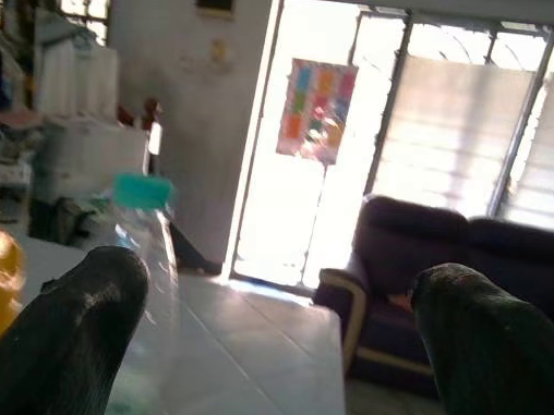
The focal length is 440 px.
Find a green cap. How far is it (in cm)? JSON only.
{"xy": [145, 193], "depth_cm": 20.6}
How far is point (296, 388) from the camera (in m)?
0.458
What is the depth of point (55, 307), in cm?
6.8
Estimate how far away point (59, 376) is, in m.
0.061
